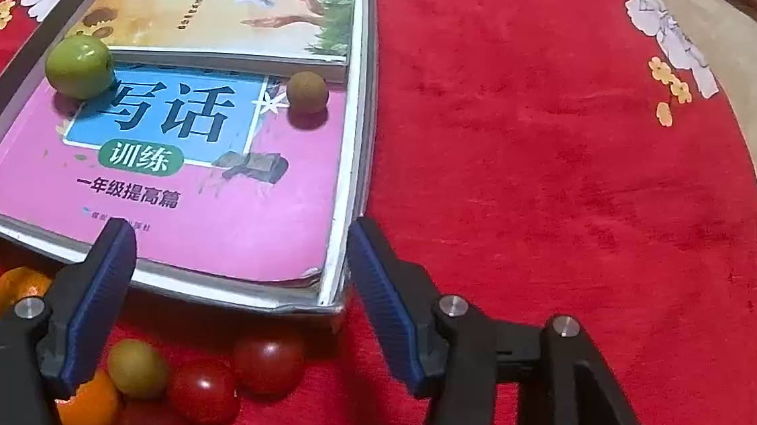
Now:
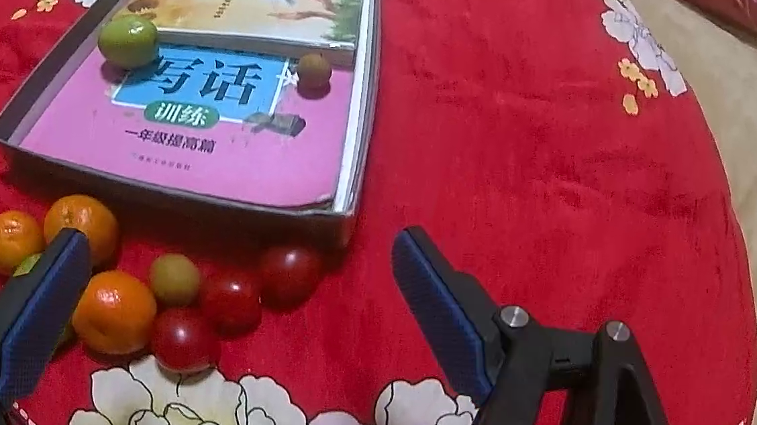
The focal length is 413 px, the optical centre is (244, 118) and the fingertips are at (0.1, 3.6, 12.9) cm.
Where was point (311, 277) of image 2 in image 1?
[295, 368]
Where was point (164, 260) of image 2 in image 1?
[124, 347]
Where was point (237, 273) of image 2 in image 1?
[207, 365]
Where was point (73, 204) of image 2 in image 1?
[19, 279]
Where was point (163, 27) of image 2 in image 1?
[119, 45]
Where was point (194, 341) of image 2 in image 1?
out of view
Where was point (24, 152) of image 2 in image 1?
out of view
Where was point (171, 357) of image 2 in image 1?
out of view
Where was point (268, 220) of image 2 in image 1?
[243, 307]
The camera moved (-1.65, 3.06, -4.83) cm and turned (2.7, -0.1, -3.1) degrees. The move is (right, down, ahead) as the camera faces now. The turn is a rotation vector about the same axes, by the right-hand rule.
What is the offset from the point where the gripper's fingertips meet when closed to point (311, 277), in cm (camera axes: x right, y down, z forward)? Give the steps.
Same point in image 1: (295, 368)
Lens distortion: too large to triangulate
Depth ≈ 17.8 cm
Right of the camera ≈ 3.1 cm
Down from the camera ≈ 7.3 cm
Offset = (right, down, depth) − fingertips = (3.1, 7.3, 17.8) − (0.1, 3.6, 12.9) = (3.0, 3.7, 4.9) cm
Between the fingers? no
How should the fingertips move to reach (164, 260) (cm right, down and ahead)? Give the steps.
Same point in image 1: (124, 347)
Lens distortion: too large to triangulate
Depth ≈ 18.8 cm
Right of the camera ≈ -3.9 cm
Down from the camera ≈ 6.9 cm
Offset = (right, down, depth) − fingertips = (-3.9, 6.9, 18.8) − (0.1, 3.6, 12.9) = (-4.0, 3.3, 5.9) cm
Between the fingers? no
